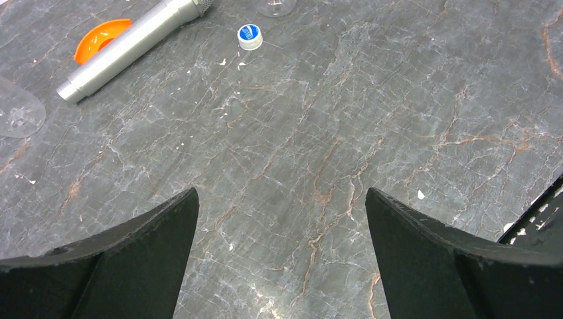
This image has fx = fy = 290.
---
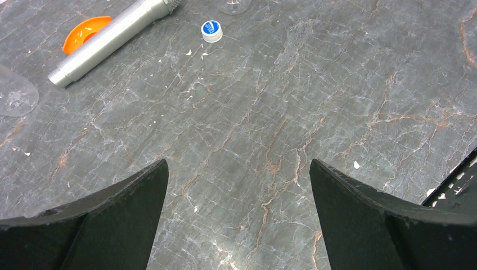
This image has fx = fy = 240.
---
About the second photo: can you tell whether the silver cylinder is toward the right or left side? left
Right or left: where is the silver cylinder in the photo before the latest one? left
